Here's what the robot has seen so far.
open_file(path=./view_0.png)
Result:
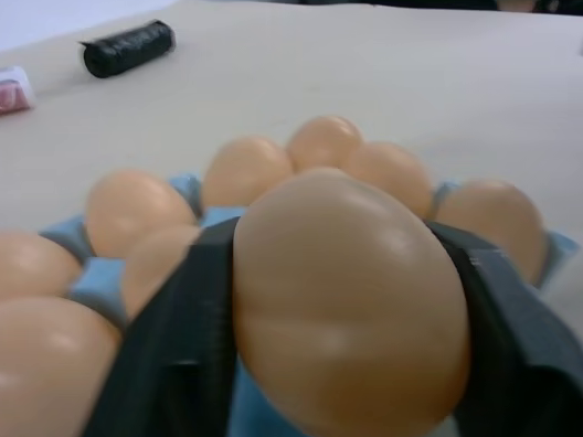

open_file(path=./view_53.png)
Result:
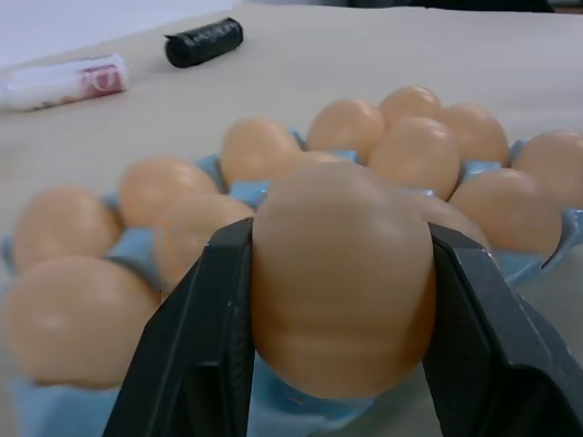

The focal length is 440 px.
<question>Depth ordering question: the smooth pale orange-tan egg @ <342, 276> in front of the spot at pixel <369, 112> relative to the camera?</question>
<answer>yes</answer>
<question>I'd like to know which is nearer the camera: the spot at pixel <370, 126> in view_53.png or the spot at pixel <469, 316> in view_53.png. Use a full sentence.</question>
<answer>Between the spot at pixel <370, 126> in view_53.png and the spot at pixel <469, 316> in view_53.png, the lens is nearest to the spot at pixel <469, 316> in view_53.png.</answer>
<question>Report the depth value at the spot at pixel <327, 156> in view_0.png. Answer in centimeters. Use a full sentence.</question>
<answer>In camera coordinates, the spot at pixel <327, 156> in view_0.png has a depth of 20 cm.</answer>
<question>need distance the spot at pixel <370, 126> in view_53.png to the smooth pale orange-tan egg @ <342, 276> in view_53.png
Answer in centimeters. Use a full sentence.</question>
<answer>The segment joining the spot at pixel <370, 126> in view_53.png and the smooth pale orange-tan egg @ <342, 276> in view_53.png has a length of 14 cm.</answer>
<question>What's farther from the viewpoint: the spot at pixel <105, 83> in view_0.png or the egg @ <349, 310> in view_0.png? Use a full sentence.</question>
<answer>Measured from the camera, the farther of the spot at pixel <105, 83> in view_0.png and the egg @ <349, 310> in view_0.png is the spot at pixel <105, 83> in view_0.png.</answer>
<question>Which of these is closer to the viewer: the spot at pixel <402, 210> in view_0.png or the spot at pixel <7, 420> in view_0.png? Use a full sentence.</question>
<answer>Comparing the spot at pixel <402, 210> in view_0.png and the spot at pixel <7, 420> in view_0.png, the smaller distance from the camera belongs to the spot at pixel <402, 210> in view_0.png.</answer>
